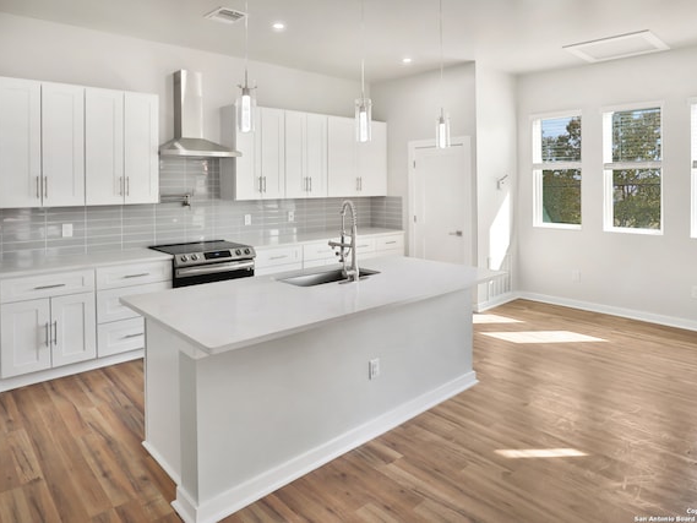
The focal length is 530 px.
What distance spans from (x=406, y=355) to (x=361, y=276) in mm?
589

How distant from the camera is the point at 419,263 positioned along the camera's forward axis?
3.91 m

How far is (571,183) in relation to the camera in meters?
6.16

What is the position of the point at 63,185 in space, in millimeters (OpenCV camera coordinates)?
(-2207, -587, 4078)

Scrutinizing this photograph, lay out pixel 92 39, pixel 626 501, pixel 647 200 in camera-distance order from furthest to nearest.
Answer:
pixel 647 200 > pixel 92 39 > pixel 626 501

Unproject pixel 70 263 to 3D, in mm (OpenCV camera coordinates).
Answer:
(-2088, 19, 3961)

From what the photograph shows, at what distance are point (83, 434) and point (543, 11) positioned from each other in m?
4.32

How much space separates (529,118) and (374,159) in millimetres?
1923

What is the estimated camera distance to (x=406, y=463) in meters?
2.76

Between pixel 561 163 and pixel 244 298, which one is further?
pixel 561 163

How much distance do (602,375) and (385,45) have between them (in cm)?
343

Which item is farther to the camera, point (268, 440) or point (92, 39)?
point (92, 39)

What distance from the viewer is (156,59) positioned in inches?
190

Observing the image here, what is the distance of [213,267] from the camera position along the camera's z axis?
4574 mm

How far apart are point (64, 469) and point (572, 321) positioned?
4825 millimetres

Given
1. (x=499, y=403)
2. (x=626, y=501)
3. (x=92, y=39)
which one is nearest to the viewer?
(x=626, y=501)

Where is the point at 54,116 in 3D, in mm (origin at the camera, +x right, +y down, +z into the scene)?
(-2220, -1091, 3982)

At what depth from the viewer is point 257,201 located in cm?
573

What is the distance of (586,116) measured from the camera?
5.89 m

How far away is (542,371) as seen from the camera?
413 cm

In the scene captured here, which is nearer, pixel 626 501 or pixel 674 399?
pixel 626 501

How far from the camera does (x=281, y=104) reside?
5.88 metres

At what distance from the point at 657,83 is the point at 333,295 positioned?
177 inches
